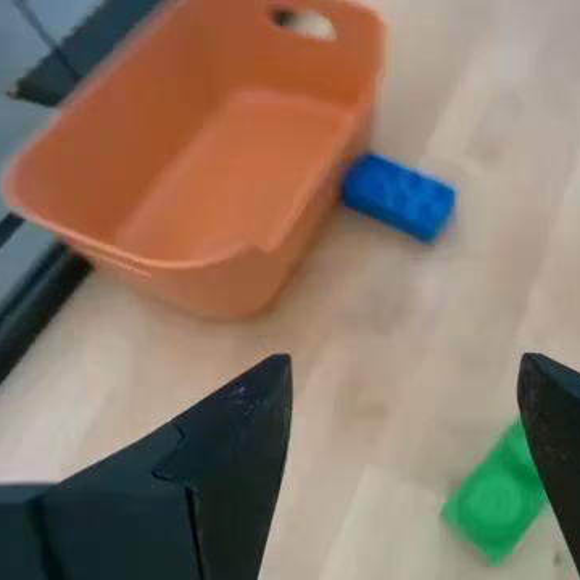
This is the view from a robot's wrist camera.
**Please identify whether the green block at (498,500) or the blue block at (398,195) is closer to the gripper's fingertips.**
the green block

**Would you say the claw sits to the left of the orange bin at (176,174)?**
no

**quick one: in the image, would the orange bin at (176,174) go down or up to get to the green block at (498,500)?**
down

